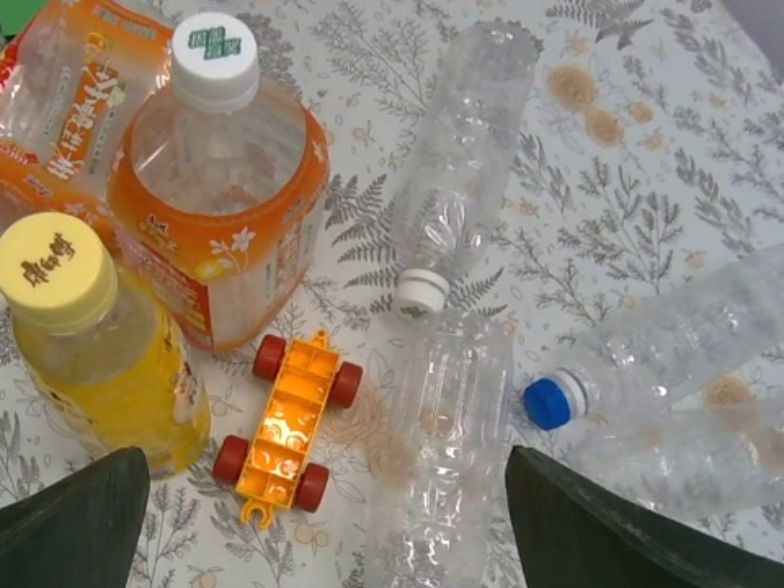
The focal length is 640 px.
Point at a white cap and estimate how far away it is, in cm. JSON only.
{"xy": [213, 44], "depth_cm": 21.7}
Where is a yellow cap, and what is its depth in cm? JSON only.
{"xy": [54, 265], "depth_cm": 17.0}
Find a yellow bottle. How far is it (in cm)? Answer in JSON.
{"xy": [105, 351], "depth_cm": 19.6}
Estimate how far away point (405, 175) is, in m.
0.446
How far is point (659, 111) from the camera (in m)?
0.496
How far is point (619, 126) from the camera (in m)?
0.487
